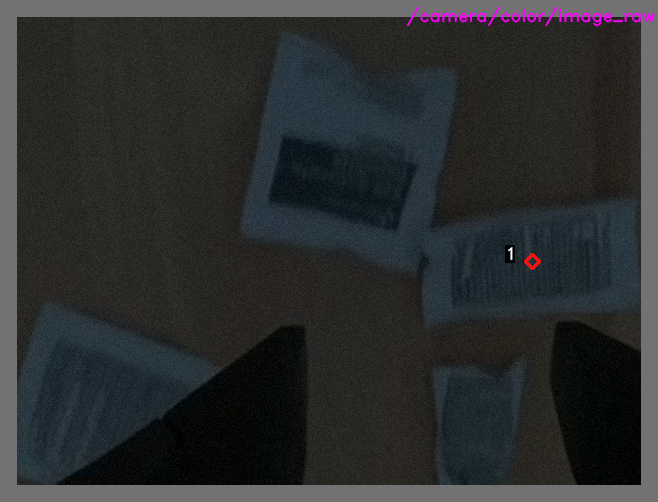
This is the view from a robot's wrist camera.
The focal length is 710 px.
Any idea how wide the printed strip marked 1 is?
3 centimeters
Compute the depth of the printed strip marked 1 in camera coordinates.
20 centimeters
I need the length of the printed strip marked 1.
6 centimeters
